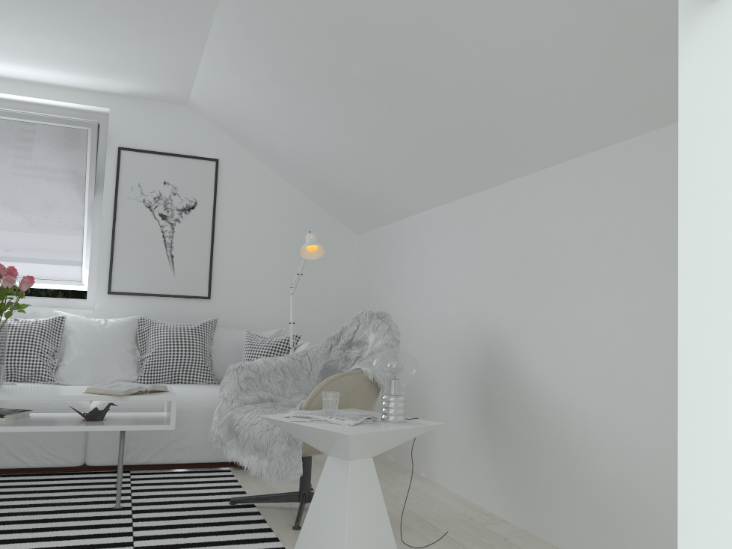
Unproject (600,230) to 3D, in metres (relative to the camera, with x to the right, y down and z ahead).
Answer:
(0.93, -0.17, 2.63)

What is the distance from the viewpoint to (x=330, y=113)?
3.74 m

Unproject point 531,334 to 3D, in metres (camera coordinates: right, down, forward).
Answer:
(0.75, 0.27, 3.03)

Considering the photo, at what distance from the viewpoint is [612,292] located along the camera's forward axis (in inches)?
100

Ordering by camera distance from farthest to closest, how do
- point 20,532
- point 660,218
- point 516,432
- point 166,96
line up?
point 166,96 > point 516,432 > point 20,532 > point 660,218

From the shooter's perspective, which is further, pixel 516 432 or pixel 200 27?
pixel 200 27

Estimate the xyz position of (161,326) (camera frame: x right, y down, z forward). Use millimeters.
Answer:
(-1370, 347, 4428)

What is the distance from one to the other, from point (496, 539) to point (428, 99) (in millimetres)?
1963

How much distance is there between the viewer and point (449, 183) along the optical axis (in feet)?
12.0

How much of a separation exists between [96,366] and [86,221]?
1329 millimetres

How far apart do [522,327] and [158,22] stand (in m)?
2.52

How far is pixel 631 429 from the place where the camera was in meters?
2.40

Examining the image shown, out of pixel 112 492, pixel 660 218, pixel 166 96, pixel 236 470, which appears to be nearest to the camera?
pixel 660 218

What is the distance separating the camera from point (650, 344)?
2.34 m

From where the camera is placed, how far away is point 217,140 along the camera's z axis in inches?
199

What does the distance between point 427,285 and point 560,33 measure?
6.82ft

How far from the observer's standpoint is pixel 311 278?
17.2 feet

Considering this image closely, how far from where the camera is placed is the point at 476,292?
139 inches

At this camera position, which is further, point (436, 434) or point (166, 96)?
point (166, 96)

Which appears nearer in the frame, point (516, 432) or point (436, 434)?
point (516, 432)

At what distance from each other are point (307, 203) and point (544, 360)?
2.84 metres

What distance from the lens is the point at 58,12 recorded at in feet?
11.6

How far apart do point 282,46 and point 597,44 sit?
1.74 meters
